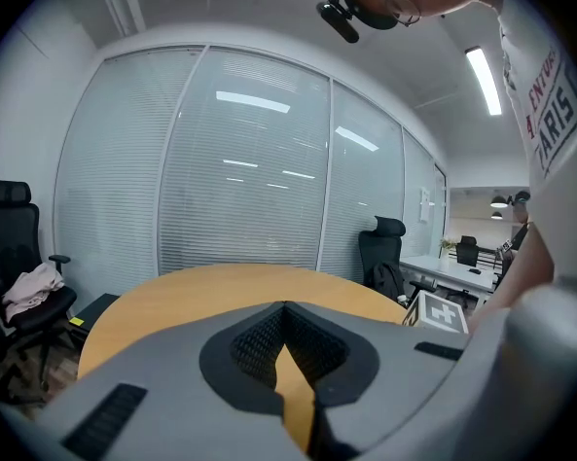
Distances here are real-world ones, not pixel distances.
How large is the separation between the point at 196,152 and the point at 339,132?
102.9 centimetres

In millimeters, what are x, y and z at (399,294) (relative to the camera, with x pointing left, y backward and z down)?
(-826, -896, 471)

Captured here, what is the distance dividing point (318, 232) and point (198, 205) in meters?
0.794

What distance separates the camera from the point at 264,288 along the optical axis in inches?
23.11

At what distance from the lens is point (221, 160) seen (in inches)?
30.02

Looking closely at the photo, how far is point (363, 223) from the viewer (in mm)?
1167

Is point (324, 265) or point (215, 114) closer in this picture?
point (215, 114)

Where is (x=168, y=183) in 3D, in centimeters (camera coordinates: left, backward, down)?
(67.6, -66.9, -27.0)

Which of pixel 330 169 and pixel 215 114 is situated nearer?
pixel 215 114

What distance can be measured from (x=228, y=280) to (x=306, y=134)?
1.033 metres

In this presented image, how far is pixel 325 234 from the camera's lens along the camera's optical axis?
104.3cm

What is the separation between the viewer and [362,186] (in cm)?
112.8

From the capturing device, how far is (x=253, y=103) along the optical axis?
2.535ft

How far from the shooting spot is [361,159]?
43.41 inches

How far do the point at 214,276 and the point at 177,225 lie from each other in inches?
15.25

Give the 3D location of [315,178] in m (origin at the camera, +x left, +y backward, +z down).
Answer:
(-0.189, -0.977, -0.360)

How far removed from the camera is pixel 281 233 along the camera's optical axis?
36.88 inches

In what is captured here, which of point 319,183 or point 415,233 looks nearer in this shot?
point 319,183

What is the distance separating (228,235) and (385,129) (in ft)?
5.902

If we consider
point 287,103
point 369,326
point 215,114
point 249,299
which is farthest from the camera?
point 287,103

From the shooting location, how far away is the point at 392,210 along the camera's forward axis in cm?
130.8

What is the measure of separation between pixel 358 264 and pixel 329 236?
41.9cm

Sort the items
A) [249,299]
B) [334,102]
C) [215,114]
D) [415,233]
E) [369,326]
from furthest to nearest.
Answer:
[415,233], [334,102], [215,114], [249,299], [369,326]
